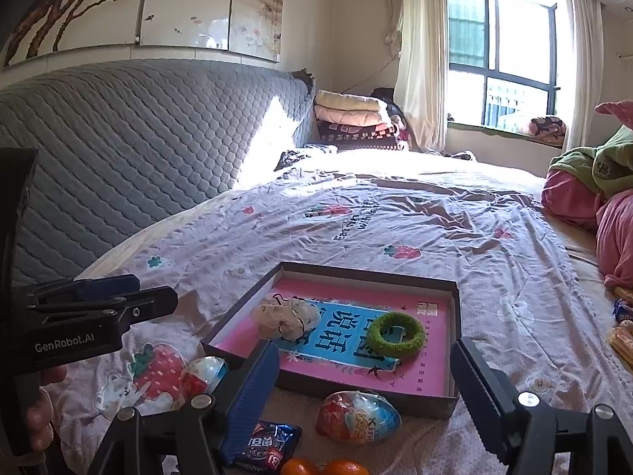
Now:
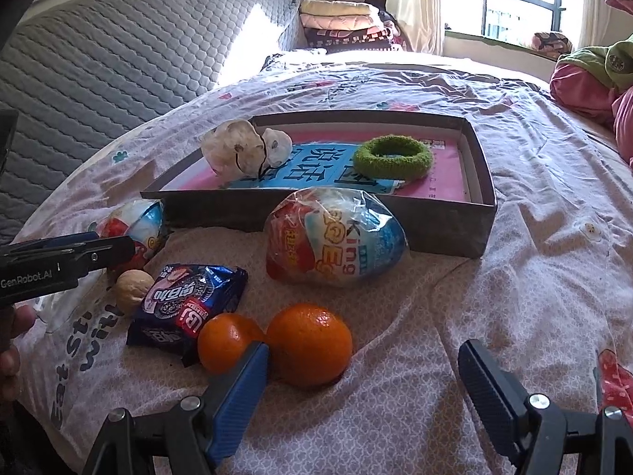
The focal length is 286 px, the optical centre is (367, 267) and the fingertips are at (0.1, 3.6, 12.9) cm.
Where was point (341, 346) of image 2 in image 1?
out of view
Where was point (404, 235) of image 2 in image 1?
[400, 418]
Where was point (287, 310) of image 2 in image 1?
[334, 462]
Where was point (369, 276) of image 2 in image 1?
[379, 440]
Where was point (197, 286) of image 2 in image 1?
[274, 440]
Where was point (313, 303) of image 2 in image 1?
[348, 457]
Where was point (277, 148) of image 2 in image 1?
[310, 322]
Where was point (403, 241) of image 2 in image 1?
[399, 421]
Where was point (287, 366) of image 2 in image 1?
out of view
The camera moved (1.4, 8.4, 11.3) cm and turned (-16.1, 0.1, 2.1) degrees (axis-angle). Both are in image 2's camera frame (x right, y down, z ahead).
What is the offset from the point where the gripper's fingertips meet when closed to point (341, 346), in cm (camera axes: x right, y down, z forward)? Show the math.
Match in image 1: out of view, so can't triangulate
Depth by eye ≈ 11.7 cm
Right of the camera = (x − centre x) × depth / focal length = (341 − 367) × 11.7 / 286 = -1.1 cm
Down from the camera = (y − centre y) × depth / focal length = (346 − 267) × 11.7 / 286 = 3.2 cm
Offset = (right, down, depth) − fingertips = (-1.1, 3.2, 11.7) − (0.1, 3.6, 12.9) = (-1.2, -0.4, -1.2) cm
Would closing now pinch that exact spot? yes
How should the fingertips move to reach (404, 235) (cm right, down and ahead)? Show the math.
Match in image 1: (400, 418)
Lens distortion: too large to triangulate
Depth by eye ≈ 14.9 cm
Right of the camera = (x − centre x) × depth / focal length = (404 − 367) × 14.9 / 286 = 1.9 cm
Down from the camera = (y − centre y) × depth / focal length = (235 − 267) × 14.9 / 286 = -1.7 cm
Offset = (right, down, depth) − fingertips = (1.9, -1.7, 14.9) − (0.1, 3.6, 12.9) = (1.8, -5.3, 2.0) cm
Would closing now pinch that exact spot? no
